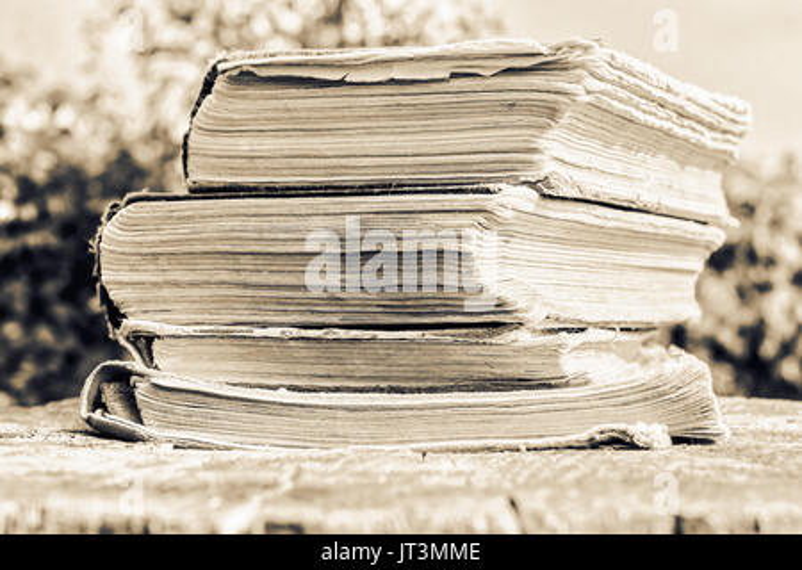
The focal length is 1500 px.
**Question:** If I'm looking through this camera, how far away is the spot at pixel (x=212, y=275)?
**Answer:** 460 mm

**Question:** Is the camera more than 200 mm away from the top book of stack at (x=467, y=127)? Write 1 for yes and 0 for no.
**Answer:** 1

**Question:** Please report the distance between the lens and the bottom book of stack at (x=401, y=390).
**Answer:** 448 mm

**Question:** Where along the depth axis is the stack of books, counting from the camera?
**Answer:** 428 mm

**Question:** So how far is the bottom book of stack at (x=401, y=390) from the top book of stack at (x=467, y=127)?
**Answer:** 81 mm

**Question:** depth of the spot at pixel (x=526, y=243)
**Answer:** 449 mm

